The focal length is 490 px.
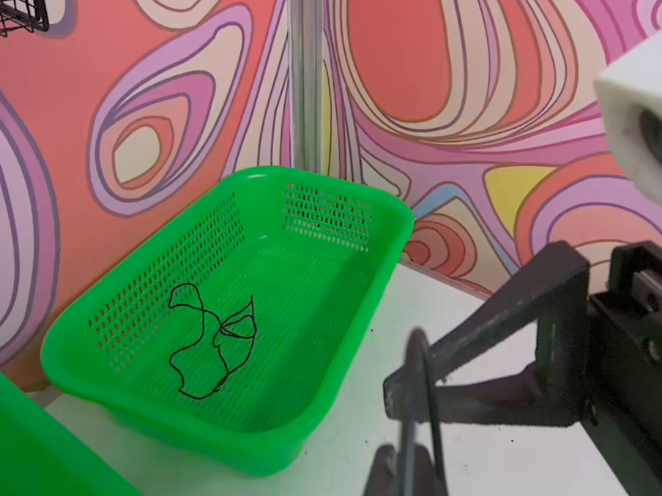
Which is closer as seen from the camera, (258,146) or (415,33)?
(415,33)

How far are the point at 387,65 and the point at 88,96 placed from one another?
1.155ft

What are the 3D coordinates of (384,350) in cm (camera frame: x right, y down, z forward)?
(6.7, 11.0, 58.5)

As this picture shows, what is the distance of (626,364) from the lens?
0.488 feet

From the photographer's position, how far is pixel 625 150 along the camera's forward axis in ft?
0.342

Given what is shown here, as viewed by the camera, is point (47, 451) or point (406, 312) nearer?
point (47, 451)

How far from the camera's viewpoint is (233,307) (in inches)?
25.13

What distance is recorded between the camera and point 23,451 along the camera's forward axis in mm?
429

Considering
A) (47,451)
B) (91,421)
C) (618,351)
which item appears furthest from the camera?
(91,421)

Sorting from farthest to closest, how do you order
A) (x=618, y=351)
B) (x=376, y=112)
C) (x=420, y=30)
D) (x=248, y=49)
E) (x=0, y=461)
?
(x=376, y=112) → (x=248, y=49) → (x=420, y=30) → (x=0, y=461) → (x=618, y=351)

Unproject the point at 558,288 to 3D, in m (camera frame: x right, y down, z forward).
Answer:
(0.077, 0.013, 0.158)

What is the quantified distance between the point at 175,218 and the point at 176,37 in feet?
0.634

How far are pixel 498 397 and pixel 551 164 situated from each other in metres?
0.470

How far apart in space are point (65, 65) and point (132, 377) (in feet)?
0.983

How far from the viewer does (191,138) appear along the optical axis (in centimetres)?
62.6

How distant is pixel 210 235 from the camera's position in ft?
2.160

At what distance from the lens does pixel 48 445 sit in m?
0.406

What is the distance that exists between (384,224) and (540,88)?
0.834 ft

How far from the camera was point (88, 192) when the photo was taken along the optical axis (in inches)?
21.54

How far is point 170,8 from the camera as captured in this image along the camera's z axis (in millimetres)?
539

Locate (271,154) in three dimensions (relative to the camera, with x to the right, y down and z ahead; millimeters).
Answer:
(-85, -135, 751)

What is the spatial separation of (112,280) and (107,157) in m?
0.121

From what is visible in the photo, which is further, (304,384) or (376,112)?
(376,112)
